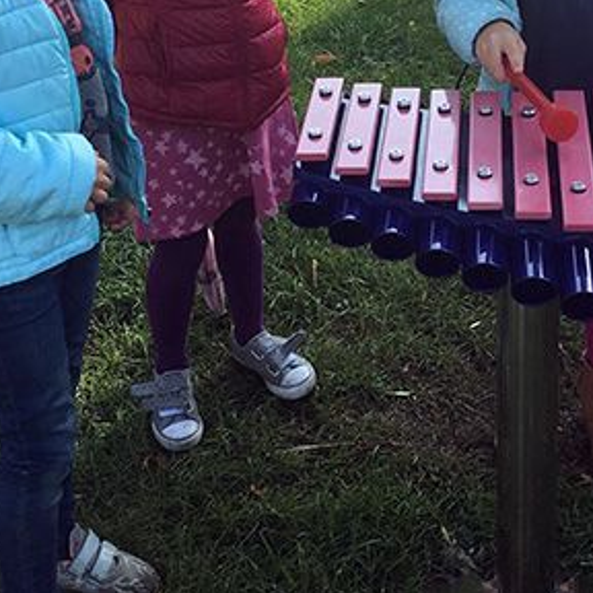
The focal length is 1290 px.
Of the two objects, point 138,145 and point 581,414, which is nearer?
point 138,145

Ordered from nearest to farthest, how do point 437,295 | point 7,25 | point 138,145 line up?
point 7,25 → point 138,145 → point 437,295

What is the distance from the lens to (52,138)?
6.62 ft

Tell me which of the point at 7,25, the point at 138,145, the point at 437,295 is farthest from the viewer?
the point at 437,295

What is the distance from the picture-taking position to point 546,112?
2034mm

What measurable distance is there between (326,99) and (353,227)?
356 mm

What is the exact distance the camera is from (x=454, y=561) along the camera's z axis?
2.80 meters

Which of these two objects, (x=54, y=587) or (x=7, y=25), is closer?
(x=7, y=25)

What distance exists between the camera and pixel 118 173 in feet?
7.93

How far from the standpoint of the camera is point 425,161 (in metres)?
2.04

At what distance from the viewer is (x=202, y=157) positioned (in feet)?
9.12

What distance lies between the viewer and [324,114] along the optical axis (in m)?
2.21

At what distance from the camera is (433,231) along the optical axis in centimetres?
198

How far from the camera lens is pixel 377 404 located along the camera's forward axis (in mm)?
3215

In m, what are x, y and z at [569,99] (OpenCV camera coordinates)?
(0.46, -0.33, 2.16)

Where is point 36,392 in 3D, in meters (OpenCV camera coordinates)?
(-0.43, 0.16, 2.21)

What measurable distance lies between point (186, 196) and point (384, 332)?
31.9 inches

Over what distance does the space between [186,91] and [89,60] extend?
1.69ft

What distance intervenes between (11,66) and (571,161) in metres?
0.88

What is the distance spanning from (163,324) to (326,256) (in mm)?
748

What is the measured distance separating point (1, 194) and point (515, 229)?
0.77m

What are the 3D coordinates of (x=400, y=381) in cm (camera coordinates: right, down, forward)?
(26, 21, 326)

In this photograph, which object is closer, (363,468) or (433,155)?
(433,155)
